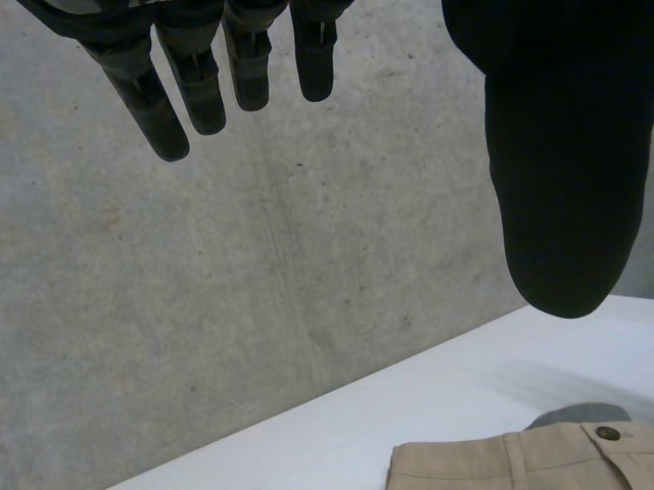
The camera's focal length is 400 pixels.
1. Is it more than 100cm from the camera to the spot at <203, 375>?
no
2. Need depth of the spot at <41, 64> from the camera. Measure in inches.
23.4in
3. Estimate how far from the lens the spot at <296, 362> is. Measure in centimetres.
73.8cm
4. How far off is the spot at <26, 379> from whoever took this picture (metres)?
0.589m
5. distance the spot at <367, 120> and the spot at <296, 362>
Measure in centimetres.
48.3cm
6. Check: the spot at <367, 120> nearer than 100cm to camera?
yes
